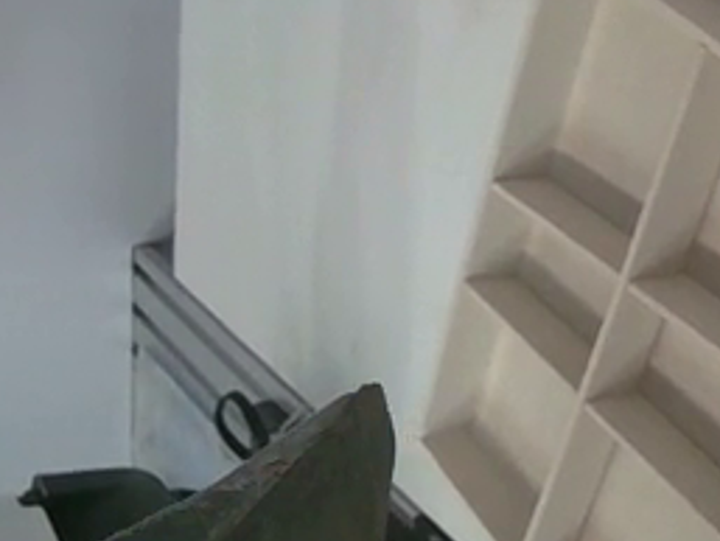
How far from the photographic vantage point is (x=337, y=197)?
0.596m

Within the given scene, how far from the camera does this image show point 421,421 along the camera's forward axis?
1.633 ft

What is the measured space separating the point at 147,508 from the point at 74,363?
339mm

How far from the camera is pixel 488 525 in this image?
461mm

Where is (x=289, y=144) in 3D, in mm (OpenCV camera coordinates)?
(-32, -64, 635)

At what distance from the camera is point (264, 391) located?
0.696 m

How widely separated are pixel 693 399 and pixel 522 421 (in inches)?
4.10

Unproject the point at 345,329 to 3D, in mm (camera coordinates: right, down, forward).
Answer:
(-4, 29, 605)

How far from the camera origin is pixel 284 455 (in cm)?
12.2

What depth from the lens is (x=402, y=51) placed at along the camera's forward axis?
52.8cm

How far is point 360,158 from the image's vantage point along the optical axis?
1.878 feet

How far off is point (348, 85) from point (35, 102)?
292mm

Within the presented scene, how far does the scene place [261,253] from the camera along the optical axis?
68.4 cm

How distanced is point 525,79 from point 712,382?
4.83 inches

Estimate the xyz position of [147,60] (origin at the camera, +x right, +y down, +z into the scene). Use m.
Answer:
(-0.128, -0.133, 0.818)

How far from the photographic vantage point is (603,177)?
1.345 feet

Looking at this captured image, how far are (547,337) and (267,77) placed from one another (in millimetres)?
282
